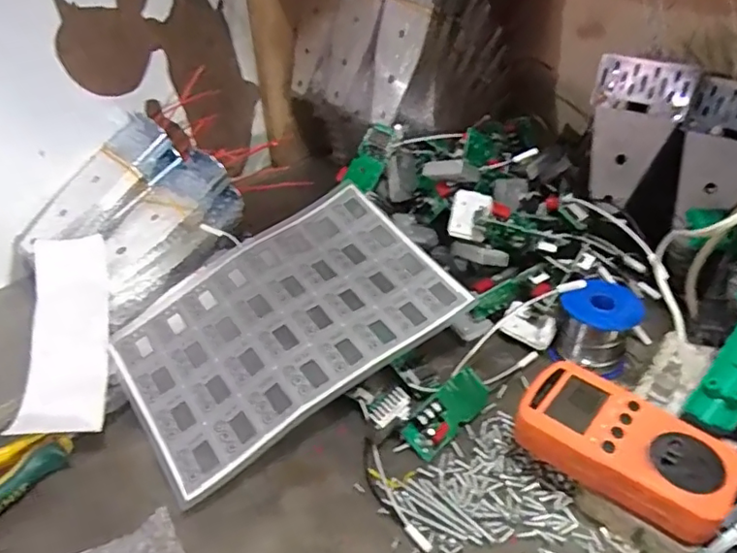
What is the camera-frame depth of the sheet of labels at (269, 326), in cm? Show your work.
Opposite edges: (143, 427), (409, 239)
Actual span across the view: about 27.3 cm
Apparent span = sqrt((409 - 143)^2 + (427 - 239)^2) = 326 px
Focal length: about 560 px
Distance = focal length * actual span / apparent span = 560 * 27.3 / 326 = 46.9 cm
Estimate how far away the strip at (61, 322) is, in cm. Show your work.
Opposite edges: (69, 239), (51, 433)
Actual span across the view: about 17.5 cm
Apparent span = sqrt((69 - 51)^2 + (433 - 239)^2) = 195 px
Distance = focal length * actual span / apparent span = 560 * 17.5 / 195 = 50.3 cm
